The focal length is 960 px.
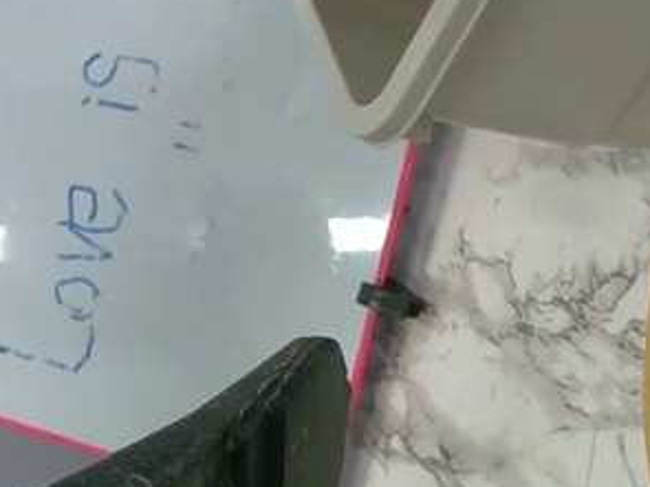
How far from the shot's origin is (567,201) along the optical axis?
460mm

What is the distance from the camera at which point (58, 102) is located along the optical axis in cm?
62.1

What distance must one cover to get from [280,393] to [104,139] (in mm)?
514

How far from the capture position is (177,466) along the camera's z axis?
0.323 ft

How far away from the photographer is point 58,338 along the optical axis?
640 millimetres

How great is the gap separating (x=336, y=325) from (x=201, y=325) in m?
0.08

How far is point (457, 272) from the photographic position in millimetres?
538

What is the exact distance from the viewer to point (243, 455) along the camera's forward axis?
10.4 cm

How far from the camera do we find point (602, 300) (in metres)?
0.43

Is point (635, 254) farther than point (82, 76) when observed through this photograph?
No

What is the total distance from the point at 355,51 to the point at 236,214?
0.22 meters

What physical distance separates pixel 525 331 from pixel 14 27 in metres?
0.36

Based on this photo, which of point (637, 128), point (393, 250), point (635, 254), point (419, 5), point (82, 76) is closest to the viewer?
point (637, 128)

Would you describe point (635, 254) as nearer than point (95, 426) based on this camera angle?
Yes

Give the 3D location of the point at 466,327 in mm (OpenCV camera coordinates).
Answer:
(78, 46, 523)

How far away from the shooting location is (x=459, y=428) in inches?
20.25

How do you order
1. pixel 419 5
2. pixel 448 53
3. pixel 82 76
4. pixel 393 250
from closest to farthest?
pixel 448 53, pixel 419 5, pixel 393 250, pixel 82 76

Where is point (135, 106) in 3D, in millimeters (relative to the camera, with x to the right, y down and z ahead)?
(-108, -81, 605)

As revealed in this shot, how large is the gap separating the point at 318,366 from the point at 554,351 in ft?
1.11

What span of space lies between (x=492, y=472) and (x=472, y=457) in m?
0.02

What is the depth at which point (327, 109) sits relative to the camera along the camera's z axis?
0.56 metres

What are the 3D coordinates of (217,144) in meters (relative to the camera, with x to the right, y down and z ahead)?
(-0.060, -0.058, 0.590)
